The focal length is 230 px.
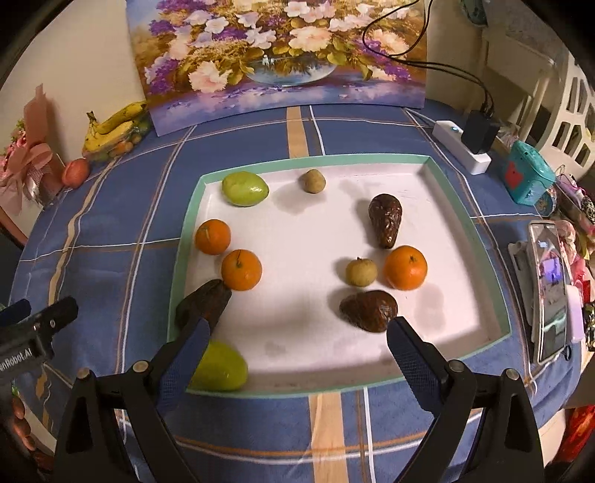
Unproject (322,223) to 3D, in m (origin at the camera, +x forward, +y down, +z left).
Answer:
(0.230, -0.032, -0.026)

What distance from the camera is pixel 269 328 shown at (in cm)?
18.2

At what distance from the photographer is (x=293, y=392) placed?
0.465ft

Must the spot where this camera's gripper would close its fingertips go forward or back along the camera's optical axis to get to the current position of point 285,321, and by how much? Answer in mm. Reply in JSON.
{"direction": "forward", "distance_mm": 55}

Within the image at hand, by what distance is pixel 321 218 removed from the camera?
233 millimetres

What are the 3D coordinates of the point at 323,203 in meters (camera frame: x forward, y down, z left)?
(0.243, -0.056, -0.029)

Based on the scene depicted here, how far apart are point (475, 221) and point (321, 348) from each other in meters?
0.240

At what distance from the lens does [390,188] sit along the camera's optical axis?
9.79 inches

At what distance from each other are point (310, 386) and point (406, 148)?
33.5 centimetres

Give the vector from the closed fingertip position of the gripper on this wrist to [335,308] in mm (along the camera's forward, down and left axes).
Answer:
(57, 8, -31)

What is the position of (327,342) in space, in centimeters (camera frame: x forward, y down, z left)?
(17.3, 7.0, -2.5)

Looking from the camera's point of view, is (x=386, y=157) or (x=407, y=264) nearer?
(x=407, y=264)

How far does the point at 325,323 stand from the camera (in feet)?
0.592

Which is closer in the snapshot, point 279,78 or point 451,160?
point 451,160

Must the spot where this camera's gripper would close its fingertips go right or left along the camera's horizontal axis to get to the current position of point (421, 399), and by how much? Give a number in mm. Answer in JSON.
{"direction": "right", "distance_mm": 48}

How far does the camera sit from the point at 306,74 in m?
0.327

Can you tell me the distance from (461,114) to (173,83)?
674mm

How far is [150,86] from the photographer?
298 millimetres

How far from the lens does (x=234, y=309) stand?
19.2cm

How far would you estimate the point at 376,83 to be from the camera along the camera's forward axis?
0.334 m

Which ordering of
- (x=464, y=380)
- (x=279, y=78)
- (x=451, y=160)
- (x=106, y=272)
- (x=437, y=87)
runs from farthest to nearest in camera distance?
(x=437, y=87) > (x=279, y=78) > (x=451, y=160) > (x=106, y=272) > (x=464, y=380)

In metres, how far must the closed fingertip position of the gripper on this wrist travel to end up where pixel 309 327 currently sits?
0.057

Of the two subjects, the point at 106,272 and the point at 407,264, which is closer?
the point at 407,264

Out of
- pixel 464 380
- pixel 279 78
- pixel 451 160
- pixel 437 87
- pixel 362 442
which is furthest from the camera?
pixel 437 87

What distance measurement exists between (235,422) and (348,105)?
512mm

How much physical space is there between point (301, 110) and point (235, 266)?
34.1 cm

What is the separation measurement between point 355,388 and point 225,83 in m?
0.494
